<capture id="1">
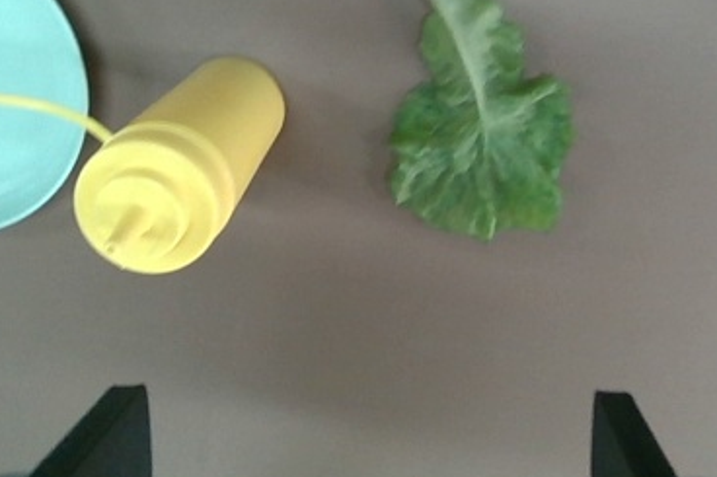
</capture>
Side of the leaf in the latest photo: right.
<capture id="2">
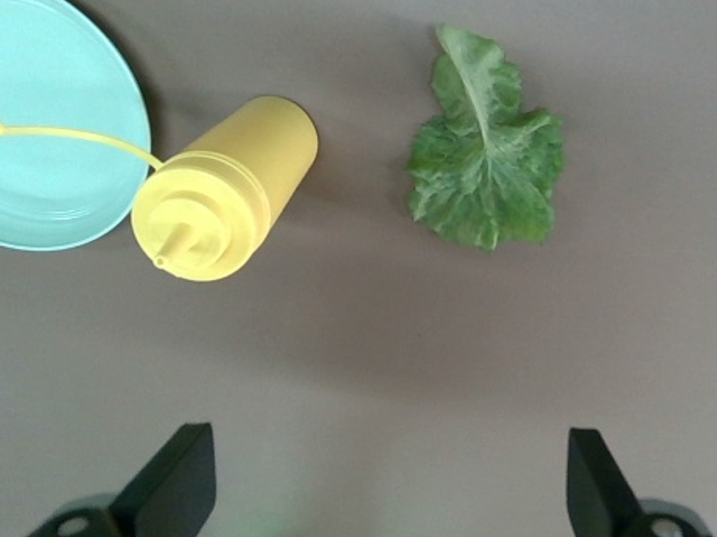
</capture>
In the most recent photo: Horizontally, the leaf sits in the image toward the right.
